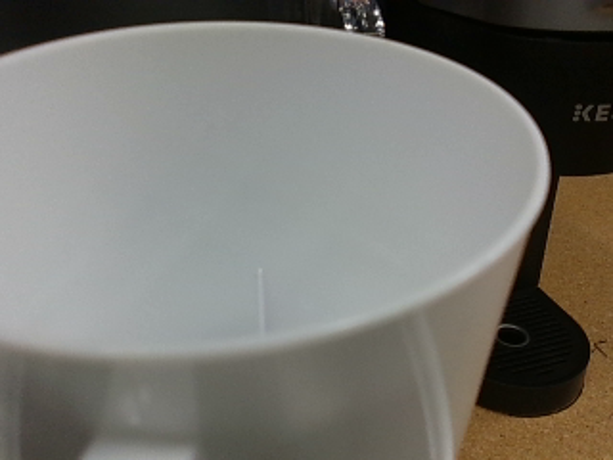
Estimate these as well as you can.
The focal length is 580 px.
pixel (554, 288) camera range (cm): 57.8
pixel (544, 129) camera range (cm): 33.5
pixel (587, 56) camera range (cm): 31.0
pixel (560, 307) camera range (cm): 50.2
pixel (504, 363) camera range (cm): 44.8
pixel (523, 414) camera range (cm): 43.6
